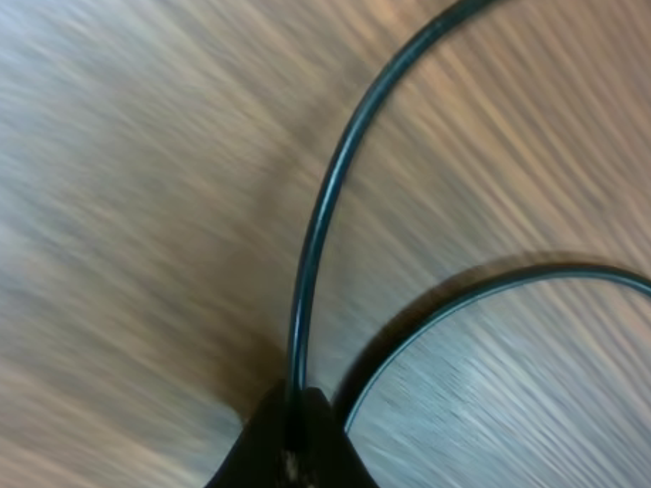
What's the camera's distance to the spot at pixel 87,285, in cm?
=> 8.2 cm.
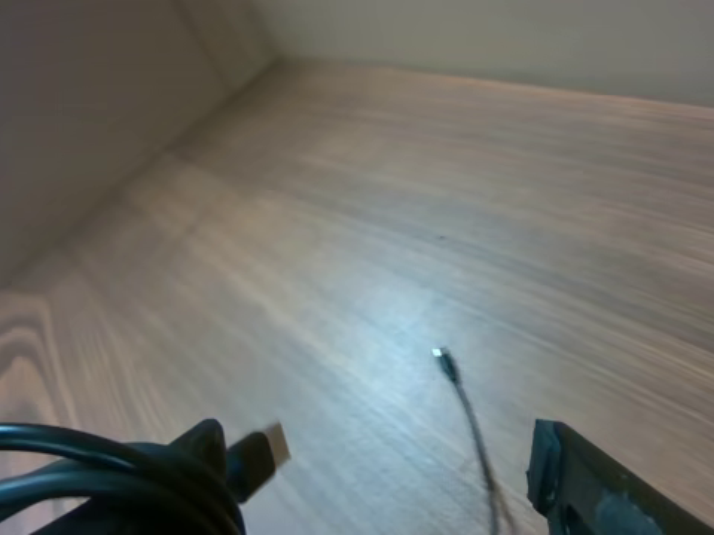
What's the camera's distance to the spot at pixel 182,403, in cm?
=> 44.1 cm.
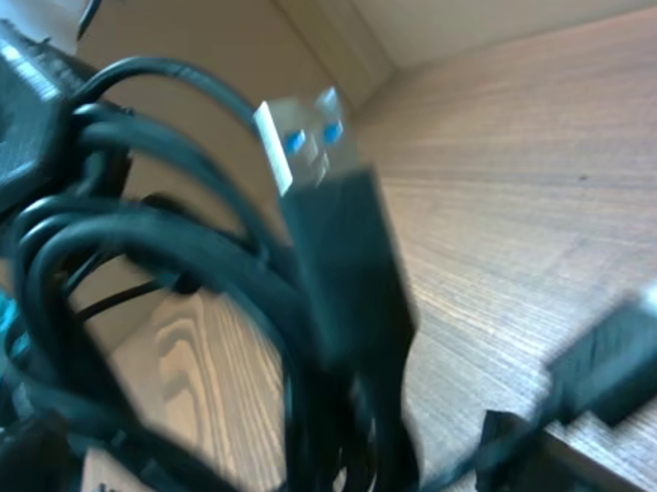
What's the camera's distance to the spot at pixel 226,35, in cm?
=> 81.7 cm.
